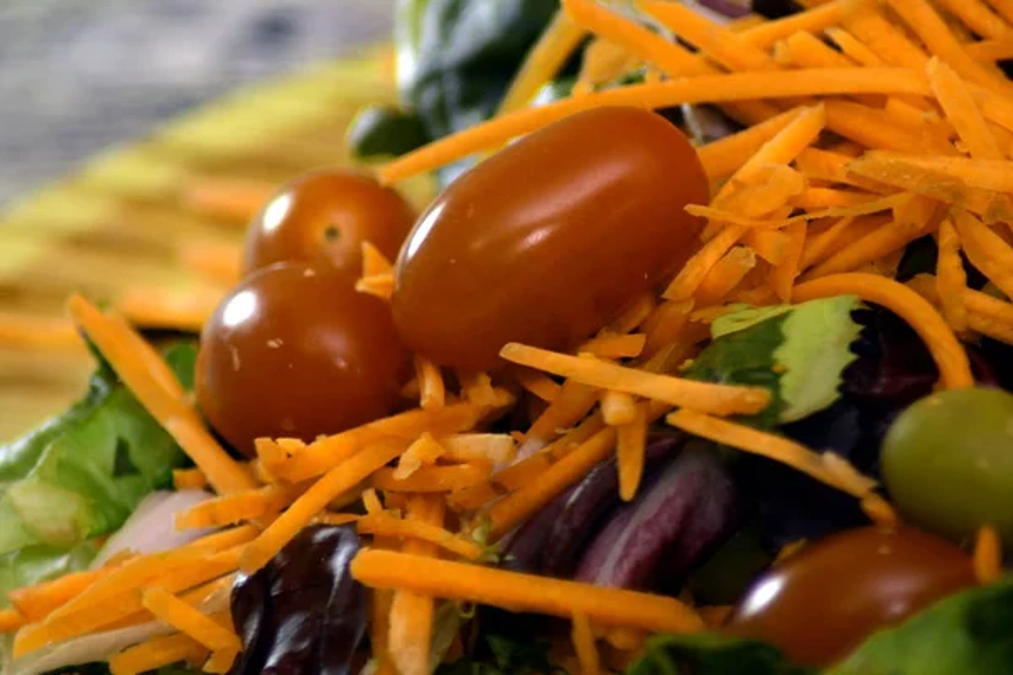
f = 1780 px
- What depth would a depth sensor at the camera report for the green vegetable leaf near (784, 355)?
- 15.0cm from the camera.
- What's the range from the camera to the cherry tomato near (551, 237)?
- Around 15.5cm.
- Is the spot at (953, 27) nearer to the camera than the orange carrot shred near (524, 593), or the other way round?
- It looks like the orange carrot shred near (524, 593) is nearer.
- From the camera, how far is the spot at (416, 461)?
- 15.3cm, roughly.
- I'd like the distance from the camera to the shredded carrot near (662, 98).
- I'd say 16.9cm.
